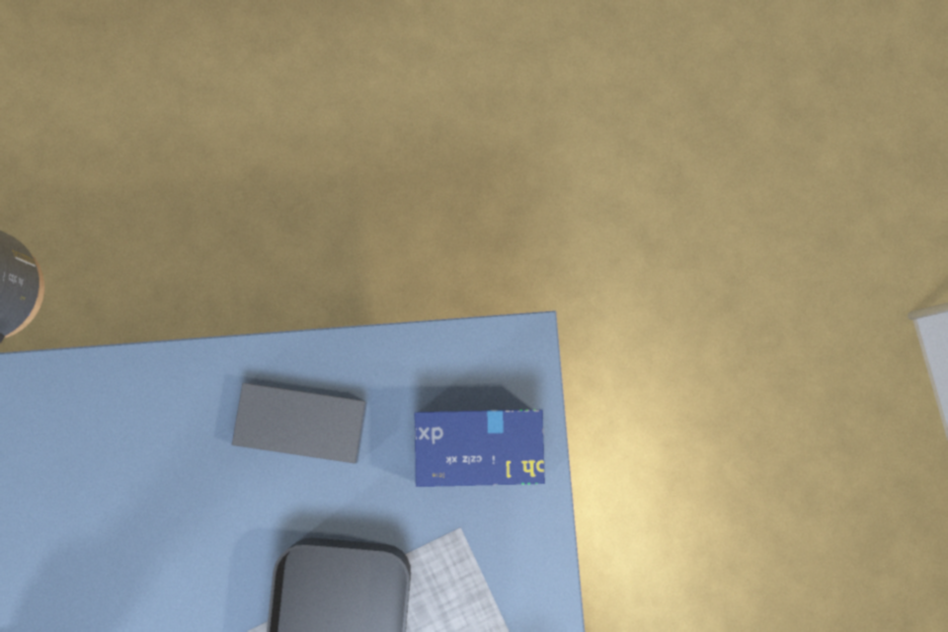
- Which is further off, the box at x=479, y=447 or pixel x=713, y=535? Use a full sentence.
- Of the pair the box at x=479, y=447 and pixel x=713, y=535, the one farther out is pixel x=713, y=535.
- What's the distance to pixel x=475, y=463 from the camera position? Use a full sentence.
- Pixel x=475, y=463 is at a depth of 90 centimeters.
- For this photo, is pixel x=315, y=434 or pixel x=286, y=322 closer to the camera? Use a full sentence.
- Of pixel x=315, y=434 and pixel x=286, y=322, the one in front from the camera's view is pixel x=315, y=434.
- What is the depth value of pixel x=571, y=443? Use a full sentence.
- From the viewpoint of this photo, pixel x=571, y=443 is 177 centimeters away.
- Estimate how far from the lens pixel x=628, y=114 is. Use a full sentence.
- Pixel x=628, y=114 is at a depth of 184 centimeters.
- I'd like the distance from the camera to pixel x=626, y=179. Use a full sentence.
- Pixel x=626, y=179 has a depth from the camera of 182 centimeters.
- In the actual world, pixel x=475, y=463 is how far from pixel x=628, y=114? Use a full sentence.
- The distance from pixel x=475, y=463 to pixel x=628, y=114 is 109 centimeters.
